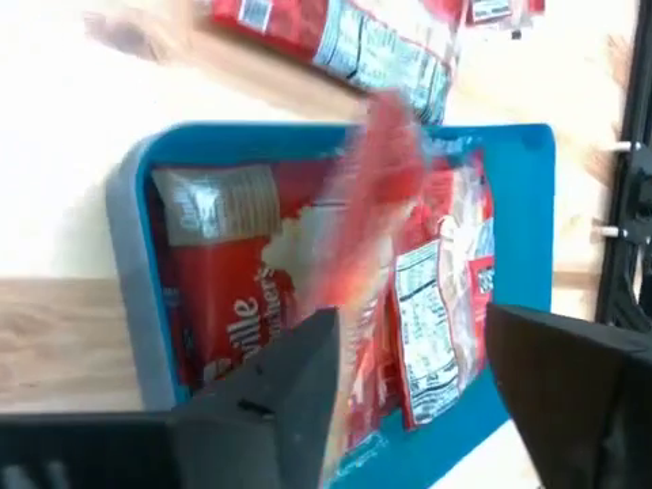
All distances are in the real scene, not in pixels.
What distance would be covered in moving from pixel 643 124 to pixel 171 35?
529 millimetres

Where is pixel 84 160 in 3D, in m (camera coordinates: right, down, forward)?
(-0.076, -0.027, 0.148)

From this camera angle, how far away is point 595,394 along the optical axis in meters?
0.058

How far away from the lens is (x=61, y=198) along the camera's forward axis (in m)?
0.145

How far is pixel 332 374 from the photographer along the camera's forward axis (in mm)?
96

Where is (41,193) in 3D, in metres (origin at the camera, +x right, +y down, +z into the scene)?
(-0.086, -0.015, 0.142)

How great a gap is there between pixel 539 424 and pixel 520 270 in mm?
239

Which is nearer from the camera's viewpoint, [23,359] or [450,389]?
[23,359]

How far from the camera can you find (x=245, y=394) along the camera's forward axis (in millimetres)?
68

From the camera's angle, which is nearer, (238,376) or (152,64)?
(238,376)

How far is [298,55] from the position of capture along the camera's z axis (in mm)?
189

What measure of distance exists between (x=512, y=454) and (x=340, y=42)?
393 millimetres

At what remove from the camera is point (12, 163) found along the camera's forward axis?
0.447 ft

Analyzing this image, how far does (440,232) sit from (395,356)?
6.8cm

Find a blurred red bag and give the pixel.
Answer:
[374,190]

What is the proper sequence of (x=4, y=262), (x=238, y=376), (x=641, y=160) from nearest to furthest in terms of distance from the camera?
(x=238, y=376) → (x=4, y=262) → (x=641, y=160)

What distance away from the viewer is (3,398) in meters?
0.141

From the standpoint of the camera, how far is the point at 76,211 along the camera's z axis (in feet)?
0.488
